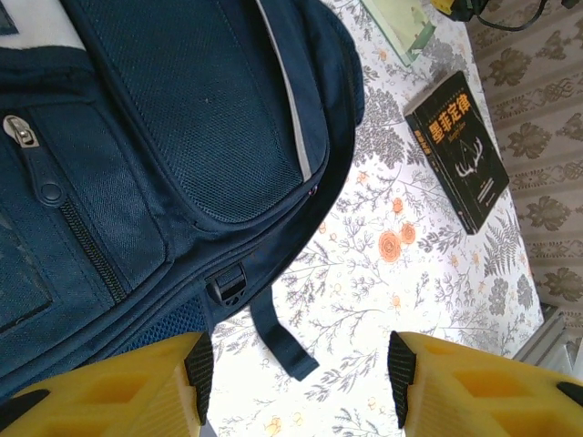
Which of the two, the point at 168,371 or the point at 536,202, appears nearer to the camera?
the point at 168,371

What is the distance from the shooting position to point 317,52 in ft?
0.972

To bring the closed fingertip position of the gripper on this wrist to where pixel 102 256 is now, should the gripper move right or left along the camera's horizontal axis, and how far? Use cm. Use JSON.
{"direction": "left", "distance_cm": 9.8}

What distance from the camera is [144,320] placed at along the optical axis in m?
0.196

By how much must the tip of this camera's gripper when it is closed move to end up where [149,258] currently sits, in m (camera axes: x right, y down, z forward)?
(-0.081, -0.013, 0.100)

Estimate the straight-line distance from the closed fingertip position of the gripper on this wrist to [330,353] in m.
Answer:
0.293

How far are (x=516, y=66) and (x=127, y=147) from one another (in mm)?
712

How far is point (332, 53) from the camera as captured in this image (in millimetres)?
302

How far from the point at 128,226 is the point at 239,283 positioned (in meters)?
0.108

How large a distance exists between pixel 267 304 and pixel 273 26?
0.232m

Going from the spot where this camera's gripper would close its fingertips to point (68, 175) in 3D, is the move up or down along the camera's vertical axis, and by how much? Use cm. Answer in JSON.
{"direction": "up", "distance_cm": 5.6}

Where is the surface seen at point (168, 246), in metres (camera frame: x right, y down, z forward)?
(-0.073, 0.016, 0.203)

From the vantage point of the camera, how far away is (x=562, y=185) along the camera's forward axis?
633 mm

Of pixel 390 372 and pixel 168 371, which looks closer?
pixel 168 371

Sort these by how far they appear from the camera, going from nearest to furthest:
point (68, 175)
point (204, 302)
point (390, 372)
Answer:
point (390, 372)
point (68, 175)
point (204, 302)

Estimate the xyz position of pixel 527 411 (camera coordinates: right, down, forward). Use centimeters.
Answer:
(3.8, 3.1, 5.7)

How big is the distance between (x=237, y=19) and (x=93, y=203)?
166 mm

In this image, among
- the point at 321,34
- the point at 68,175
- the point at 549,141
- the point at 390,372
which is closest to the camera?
the point at 390,372

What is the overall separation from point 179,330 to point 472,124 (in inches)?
20.63

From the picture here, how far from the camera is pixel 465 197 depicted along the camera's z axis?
521 mm

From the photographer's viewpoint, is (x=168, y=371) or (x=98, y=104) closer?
(x=168, y=371)

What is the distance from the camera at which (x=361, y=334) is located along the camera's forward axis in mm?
392

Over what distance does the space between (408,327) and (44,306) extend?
38.9 cm

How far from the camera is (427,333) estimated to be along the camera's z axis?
455 millimetres

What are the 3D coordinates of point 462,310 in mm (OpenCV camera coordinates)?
(240, 131, 505)

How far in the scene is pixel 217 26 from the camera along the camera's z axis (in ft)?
0.782

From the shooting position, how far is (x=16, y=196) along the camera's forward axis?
157 millimetres
